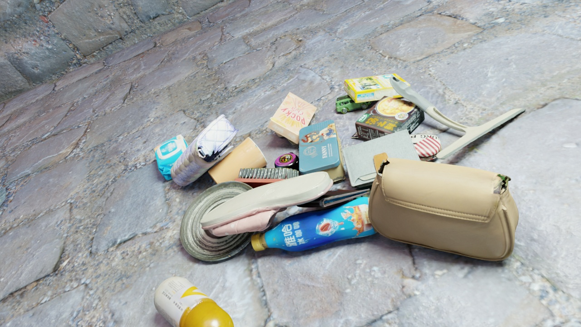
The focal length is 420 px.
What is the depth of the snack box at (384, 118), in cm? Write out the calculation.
Edge pixels: (355, 124), (424, 113)
True span ≈ 15.4 cm
Apparent span = √((424 − 355)² + (124 − 113)²) = 70 px
Depth = focal length × true span ÷ apparent span = 420 × 15.4 ÷ 70 = 92.4 cm
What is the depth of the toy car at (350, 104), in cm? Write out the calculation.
Edge pixels: (336, 109), (371, 101)
True span ≈ 9.1 cm
Apparent span = √((371 − 336)² + (109 − 101)²) = 36 px
Depth = focal length × true span ÷ apparent span = 420 × 9.1 ÷ 36 = 106.2 cm
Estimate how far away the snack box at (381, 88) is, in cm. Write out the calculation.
Edge pixels: (346, 91), (409, 83)
True span ≈ 15.7 cm
Apparent span = √((409 − 346)² + (91 − 83)²) = 64 px
Depth = focal length × true span ÷ apparent span = 420 × 15.7 ÷ 64 = 103.0 cm
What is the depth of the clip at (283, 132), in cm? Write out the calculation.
Edge pixels: (269, 122), (298, 140)
True span ≈ 8.6 cm
Apparent span = √((298 − 269)² + (140 − 122)²) = 34 px
Depth = focal length × true span ÷ apparent span = 420 × 8.6 ÷ 34 = 106.2 cm
